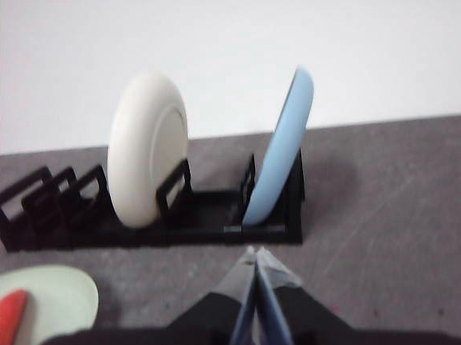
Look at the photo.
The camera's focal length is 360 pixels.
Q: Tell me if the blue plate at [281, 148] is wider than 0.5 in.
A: Yep
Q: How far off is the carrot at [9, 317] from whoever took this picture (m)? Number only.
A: 0.345
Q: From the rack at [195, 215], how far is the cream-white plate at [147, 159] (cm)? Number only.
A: 14.0
